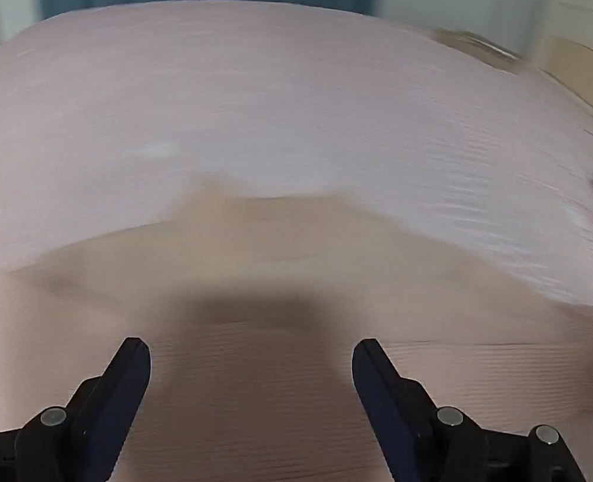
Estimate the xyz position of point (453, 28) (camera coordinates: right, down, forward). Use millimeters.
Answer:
(956, -1231, 1725)

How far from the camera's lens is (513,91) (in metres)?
0.843

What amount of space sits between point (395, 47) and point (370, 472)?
1001 mm

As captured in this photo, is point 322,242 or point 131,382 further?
point 322,242

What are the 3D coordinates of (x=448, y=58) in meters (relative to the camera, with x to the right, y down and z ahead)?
(0.480, -0.552, 0.940)

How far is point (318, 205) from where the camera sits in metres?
0.307

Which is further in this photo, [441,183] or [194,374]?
[441,183]

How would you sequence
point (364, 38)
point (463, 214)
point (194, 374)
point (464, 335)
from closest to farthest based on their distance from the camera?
point (194, 374)
point (464, 335)
point (463, 214)
point (364, 38)

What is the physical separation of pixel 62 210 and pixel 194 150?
147 mm

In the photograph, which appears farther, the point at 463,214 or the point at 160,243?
the point at 463,214

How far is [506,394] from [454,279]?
0.100 metres

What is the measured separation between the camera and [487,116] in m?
0.606

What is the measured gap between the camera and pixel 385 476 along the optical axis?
157 millimetres

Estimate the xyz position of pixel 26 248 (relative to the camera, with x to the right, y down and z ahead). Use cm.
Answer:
(-21.4, 0.5, 23.1)

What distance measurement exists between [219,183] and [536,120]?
79.3 cm

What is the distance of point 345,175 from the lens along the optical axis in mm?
362

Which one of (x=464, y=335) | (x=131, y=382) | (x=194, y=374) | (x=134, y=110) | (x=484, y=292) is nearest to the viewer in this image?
(x=131, y=382)

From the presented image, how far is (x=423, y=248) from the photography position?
29.0 cm

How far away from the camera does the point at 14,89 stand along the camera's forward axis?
449 mm

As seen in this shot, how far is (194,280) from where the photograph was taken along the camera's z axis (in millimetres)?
224

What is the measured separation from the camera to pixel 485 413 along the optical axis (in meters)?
0.189

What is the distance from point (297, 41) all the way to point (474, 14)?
166.4 centimetres

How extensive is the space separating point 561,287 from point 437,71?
0.653 metres
